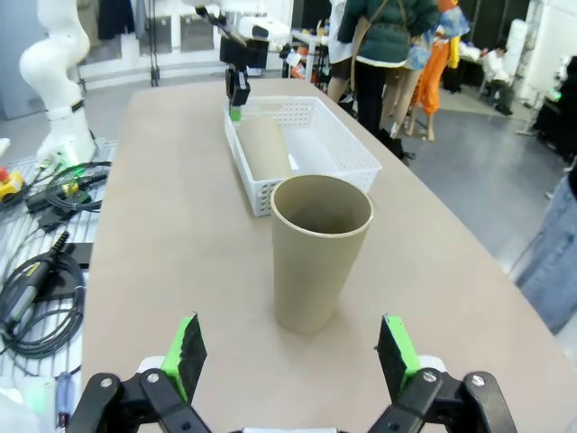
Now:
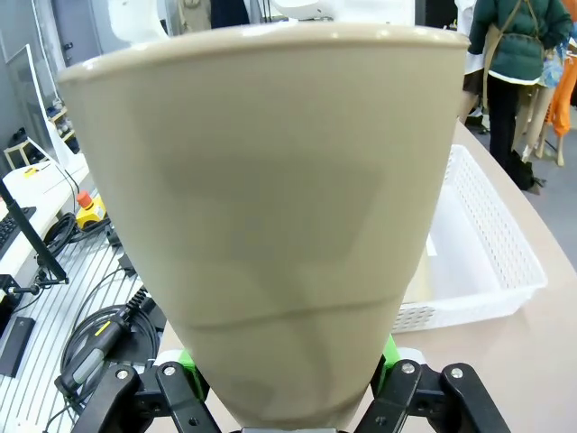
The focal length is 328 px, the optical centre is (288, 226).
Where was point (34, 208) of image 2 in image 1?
out of view
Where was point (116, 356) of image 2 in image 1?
[47, 292]
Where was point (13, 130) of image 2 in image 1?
out of view
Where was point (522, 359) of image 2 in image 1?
[376, 226]
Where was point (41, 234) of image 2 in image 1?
out of view
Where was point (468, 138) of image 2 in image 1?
[326, 101]
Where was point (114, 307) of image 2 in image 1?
[39, 255]
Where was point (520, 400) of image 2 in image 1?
[380, 250]
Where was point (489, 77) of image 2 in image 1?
[356, 62]
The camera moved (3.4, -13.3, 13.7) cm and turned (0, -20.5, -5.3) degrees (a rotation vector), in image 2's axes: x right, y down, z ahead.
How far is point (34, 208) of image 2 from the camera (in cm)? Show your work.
Match in image 1: out of view, so can't triangulate
Depth ≈ 77.0 cm
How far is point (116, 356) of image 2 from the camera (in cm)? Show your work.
Match in image 1: (47, 292)
Lens distortion: too large to triangulate
Depth ≈ 48.5 cm
